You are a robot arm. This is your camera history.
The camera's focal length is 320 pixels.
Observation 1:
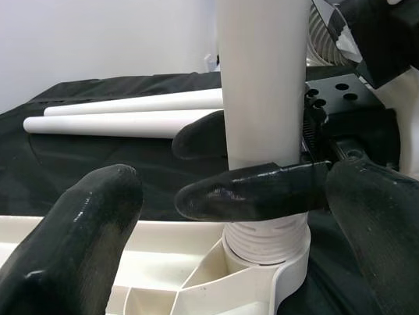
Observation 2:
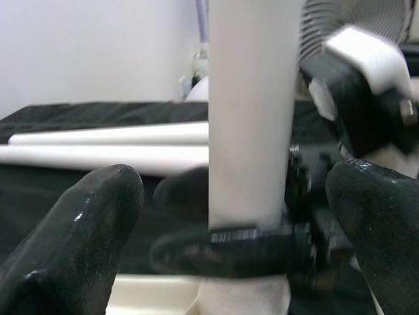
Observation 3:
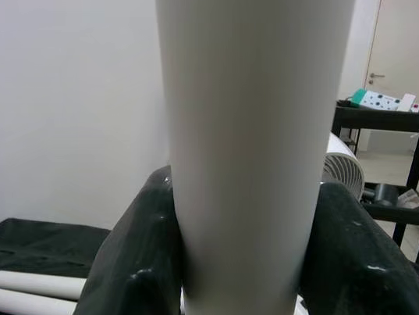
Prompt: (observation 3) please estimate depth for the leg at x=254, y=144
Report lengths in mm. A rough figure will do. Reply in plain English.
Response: About 53 mm from the camera.

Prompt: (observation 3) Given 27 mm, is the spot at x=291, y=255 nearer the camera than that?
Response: No.

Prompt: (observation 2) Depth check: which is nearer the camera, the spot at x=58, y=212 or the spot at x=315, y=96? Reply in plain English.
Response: The nearer one is the spot at x=58, y=212.

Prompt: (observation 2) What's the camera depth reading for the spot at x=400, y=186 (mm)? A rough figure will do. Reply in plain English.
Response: I'd estimate 74 mm.

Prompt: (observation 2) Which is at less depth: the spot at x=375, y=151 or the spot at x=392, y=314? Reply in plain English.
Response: The nearer one is the spot at x=392, y=314.

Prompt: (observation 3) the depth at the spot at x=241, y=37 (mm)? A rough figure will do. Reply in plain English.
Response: About 54 mm from the camera.

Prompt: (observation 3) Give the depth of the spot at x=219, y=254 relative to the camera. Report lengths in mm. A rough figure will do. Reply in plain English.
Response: Somewhere near 62 mm.

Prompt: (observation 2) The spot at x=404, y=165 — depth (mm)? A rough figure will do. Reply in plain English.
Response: Roughly 151 mm.

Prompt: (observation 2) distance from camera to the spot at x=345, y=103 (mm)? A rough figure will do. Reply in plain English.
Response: About 141 mm.

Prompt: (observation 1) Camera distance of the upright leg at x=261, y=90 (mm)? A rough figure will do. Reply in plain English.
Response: That's 132 mm.

